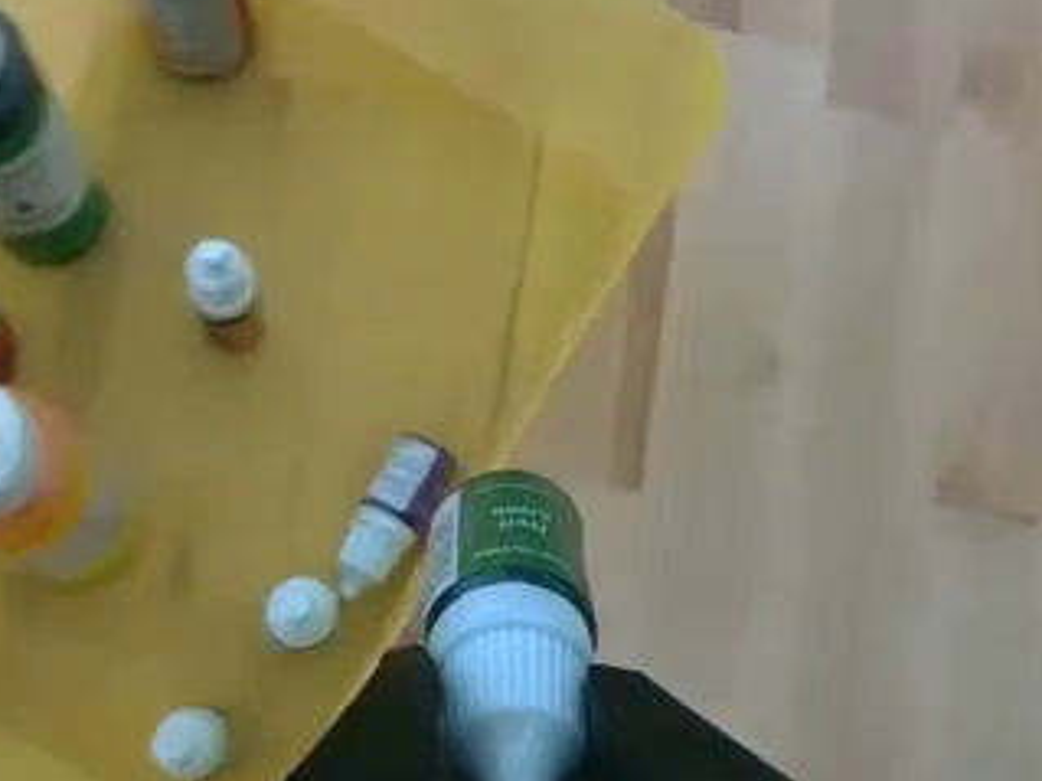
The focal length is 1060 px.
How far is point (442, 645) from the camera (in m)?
0.104
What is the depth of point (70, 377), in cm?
30.7
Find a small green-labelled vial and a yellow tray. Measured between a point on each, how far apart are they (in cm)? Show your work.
Small green-labelled vial: at (511, 589), depth ≈ 10.4 cm
Yellow tray: at (583, 119), depth ≈ 31.9 cm
Difference across the image ≈ 13.4 cm
Depth difference = 31.9 - 10.4 = 21.5 cm
Straight-line distance = √(difference across the image² + depth difference²) = √(13.4² + 21.5²) = 25.3 cm
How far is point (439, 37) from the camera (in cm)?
32.2
